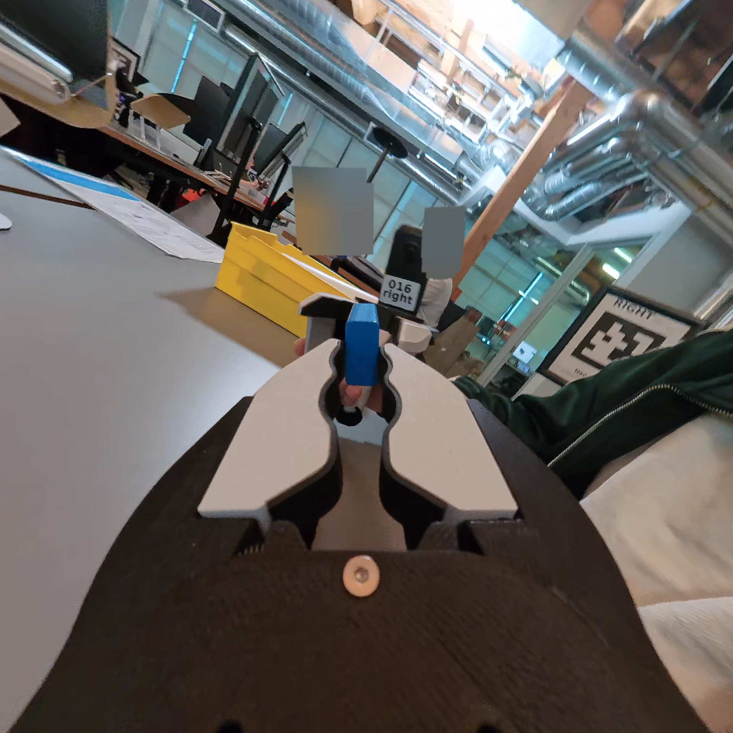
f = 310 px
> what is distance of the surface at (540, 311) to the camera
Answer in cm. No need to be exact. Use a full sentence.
The surface at (540, 311) appears at a camera distance of 383 cm.
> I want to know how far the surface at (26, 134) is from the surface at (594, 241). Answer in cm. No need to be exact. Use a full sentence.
The estimated distance from the surface at (594, 241) to the surface at (26, 134) is 478 cm.
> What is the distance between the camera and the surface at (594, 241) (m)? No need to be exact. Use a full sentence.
In this image, the depth of the surface at (594, 241) is roughly 3.46 m.
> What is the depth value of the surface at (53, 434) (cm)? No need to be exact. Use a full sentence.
The z-distance from the camera to the surface at (53, 434) is 16 cm.
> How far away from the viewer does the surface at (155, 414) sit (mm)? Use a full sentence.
The distance between the lens and the surface at (155, 414) is 213 mm.
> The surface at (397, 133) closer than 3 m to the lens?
nope
